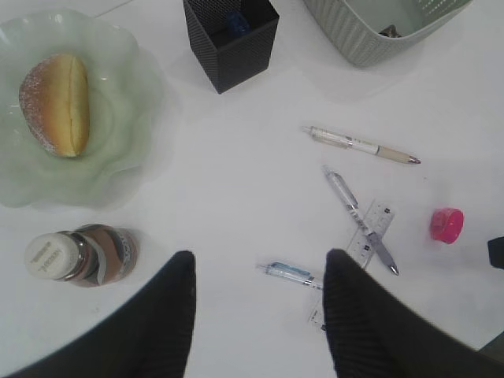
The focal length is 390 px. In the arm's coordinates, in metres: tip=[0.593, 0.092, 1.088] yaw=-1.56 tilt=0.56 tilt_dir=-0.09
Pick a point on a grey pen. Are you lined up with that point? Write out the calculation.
Grey pen: pixel (336, 181)
Spot straight below the gripper: (236, 259)
Offset right in the image ≈ 0.115 m
Offset up in the image ≈ 0.089 m
Image right, in the arm's axes = (cos(yaw), sin(yaw)) = (cos(-1.56), sin(-1.56)) = (0.011, -1.000)
Image up, in the arm's axes = (-sin(yaw), cos(yaw)) = (1.000, 0.011)
Move = offset right × image right + offset up × image up = 0.115 × (0.011, -1.000) + 0.089 × (1.000, 0.011) = (0.090, -0.114) m
New position = tip + move = (0.593, 0.092) + (0.090, -0.114) = (0.683, -0.022) m
Distance to move = √(0.090² + (-0.114)²) = 0.145 m
Lined up (within 0.02 m)? 0.145 ≥ 0.02, so no
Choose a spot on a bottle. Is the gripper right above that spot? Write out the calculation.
Bottle: pixel (95, 255)
Spot straight below the gripper: (236, 259)
Offset right in the image ≈ -0.116 m
Offset up in the image ≈ 0.004 m
Image right, in the arm's axes = (cos(yaw), sin(yaw)) = (cos(-1.56), sin(-1.56)) = (0.011, -1.000)
Image up, in the arm's axes = (-sin(yaw), cos(yaw)) = (1.000, 0.011)
Move = offset right × image right + offset up × image up = -0.116 × (0.011, -1.000) + 0.004 × (1.000, 0.011) = (0.003, 0.116) m
New position = tip + move = (0.593, 0.092) + (0.003, 0.116) = (0.596, 0.208) m
Distance to move = √(0.003² + 0.116²) = 0.116 m
Lined up (within 0.02 m)? 0.116 ≥ 0.02, so no
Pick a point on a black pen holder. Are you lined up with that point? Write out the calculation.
Black pen holder: pixel (230, 58)
Spot straight below the gripper: (236, 259)
Offset right in the image ≈ -0.011 m
Offset up in the image ≈ 0.200 m
Image right, in the arm's axes = (cos(yaw), sin(yaw)) = (cos(-1.56), sin(-1.56)) = (0.011, -1.000)
Image up, in the arm's axes = (-sin(yaw), cos(yaw)) = (1.000, 0.011)
Move = offset right × image right + offset up × image up = -0.011 × (0.011, -1.000) + 0.200 × (1.000, 0.011) = (0.200, 0.013) m
New position = tip + move = (0.593, 0.092) + (0.200, 0.013) = (0.793, 0.105) m
Distance to move = √(0.200² + 0.013²) = 0.200 m
Lined up (within 0.02 m)? 0.200 ≥ 0.02, so no
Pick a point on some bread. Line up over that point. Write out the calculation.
Bread: pixel (53, 90)
Spot straight below the gripper: (236, 259)
Offset right in the image ≈ -0.190 m
Offset up in the image ≈ 0.168 m
Image right, in the arm's axes = (cos(yaw), sin(yaw)) = (cos(-1.56), sin(-1.56)) = (0.011, -1.000)
Image up, in the arm's axes = (-sin(yaw), cos(yaw)) = (1.000, 0.011)
Move = offset right × image right + offset up × image up = -0.190 × (0.011, -1.000) + 0.168 × (1.000, 0.011) = (0.166, 0.192) m
New position = tip + move = (0.593, 0.092) + (0.166, 0.192) = (0.759, 0.284) m
Distance to move = √(0.166² + 0.192²) = 0.254 m
Lined up already (within 0.02 m)? 0.254 ≥ 0.02, so no
